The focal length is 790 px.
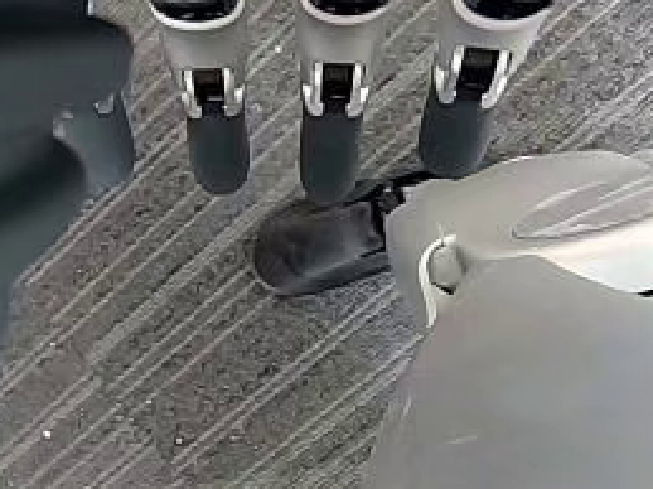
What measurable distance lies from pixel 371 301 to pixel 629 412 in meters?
0.432

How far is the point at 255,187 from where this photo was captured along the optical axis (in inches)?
23.60

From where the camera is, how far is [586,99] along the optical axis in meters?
0.576

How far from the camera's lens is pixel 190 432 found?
2.037ft

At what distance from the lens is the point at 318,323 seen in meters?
0.603

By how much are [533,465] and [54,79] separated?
0.131 metres

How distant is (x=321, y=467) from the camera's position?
24.16 inches

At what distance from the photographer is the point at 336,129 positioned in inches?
10.35

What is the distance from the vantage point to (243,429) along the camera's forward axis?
24.26 inches

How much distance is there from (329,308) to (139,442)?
7.48 inches

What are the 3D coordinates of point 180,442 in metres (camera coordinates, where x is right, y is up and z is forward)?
(-0.117, -0.159, 0.623)

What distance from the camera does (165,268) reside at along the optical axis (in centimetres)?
61.0

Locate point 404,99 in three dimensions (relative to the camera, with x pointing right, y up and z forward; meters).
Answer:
(0.055, 0.103, 0.580)

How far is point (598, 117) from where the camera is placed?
576 millimetres

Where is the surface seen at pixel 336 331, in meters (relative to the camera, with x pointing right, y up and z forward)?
(0.007, -0.066, 0.602)

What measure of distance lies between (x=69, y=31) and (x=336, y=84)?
178 mm
